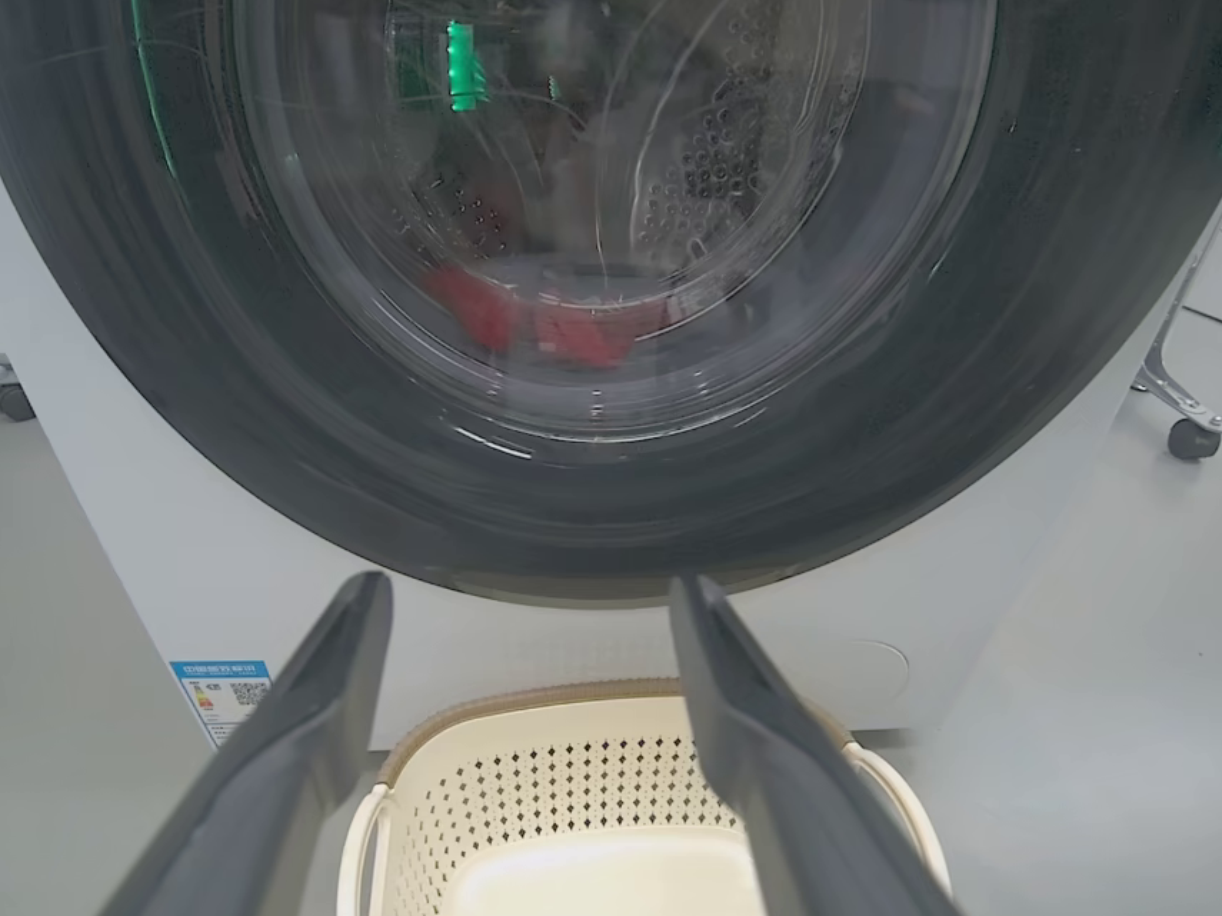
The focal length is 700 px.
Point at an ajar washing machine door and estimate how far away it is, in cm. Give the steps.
Pixel: (102, 306)
Endpoints: (63, 290), (1162, 290)
Size in the image = 1162 − 63 = 1099 px
True size ≈ 43.7 cm
Distance = focal length × true size ÷ size in the image = 700 × 43.7 ÷ 1099 = 27.8 cm
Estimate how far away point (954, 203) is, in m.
0.285
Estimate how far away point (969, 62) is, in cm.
27.1
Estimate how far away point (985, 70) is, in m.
0.273
